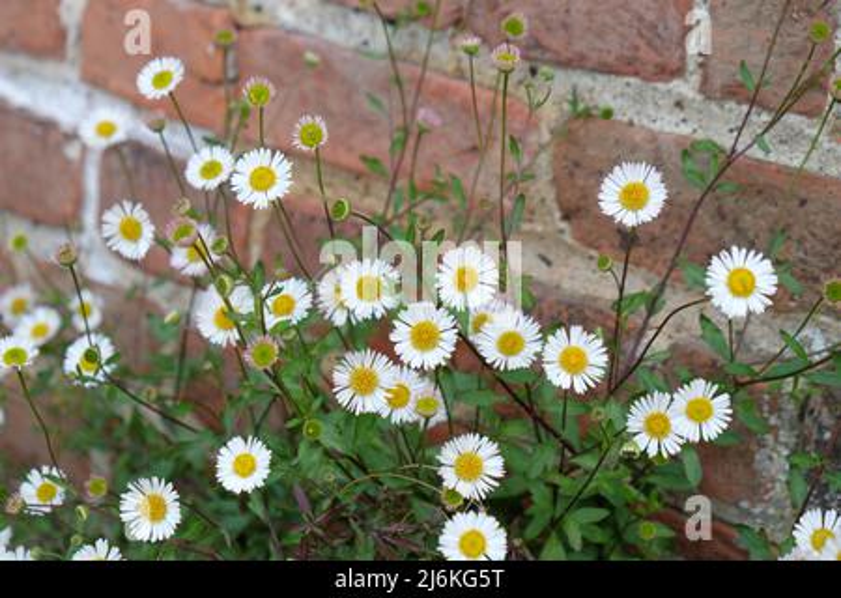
Work out how far the red brick at column 352, row 103 is from the camera's viewpoint.

607 mm.

How far do you reckon the red brick at column 352, row 103 is from the white daisy flower at column 741, row 283?

166 mm.

Where along the depth axis is the white daisy flower at column 741, row 283, counting from the camera?

514 mm.

How far is point column 277, row 384 from where the picture was taken?

529 mm.

Which one is closer to the lens, point column 71, row 161 or point column 612, row 45, in this image?

Point column 612, row 45.

distance camera point column 271, row 19

617 mm.

I want to know how far point column 271, row 19 is from point column 71, row 161.

112 mm.

